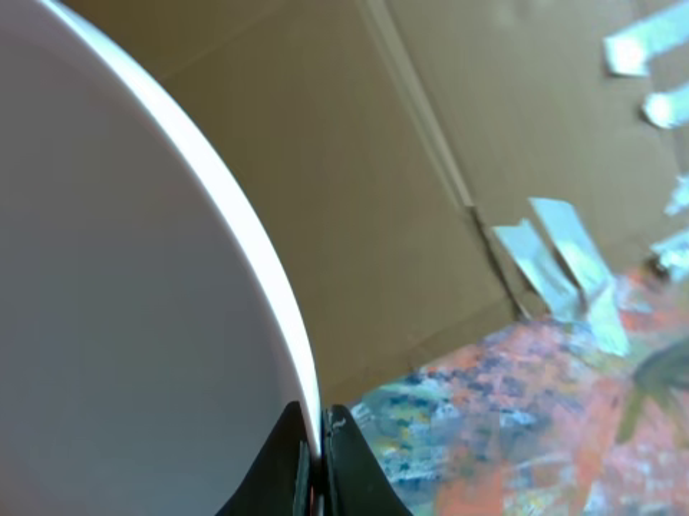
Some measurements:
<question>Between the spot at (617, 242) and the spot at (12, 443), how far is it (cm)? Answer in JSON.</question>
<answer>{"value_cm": 81.5}</answer>
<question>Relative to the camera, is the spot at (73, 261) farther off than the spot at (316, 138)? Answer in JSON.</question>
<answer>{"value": false}</answer>
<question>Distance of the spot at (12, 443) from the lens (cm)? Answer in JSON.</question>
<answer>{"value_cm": 12.8}</answer>
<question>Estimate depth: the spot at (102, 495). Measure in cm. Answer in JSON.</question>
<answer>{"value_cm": 12.7}</answer>
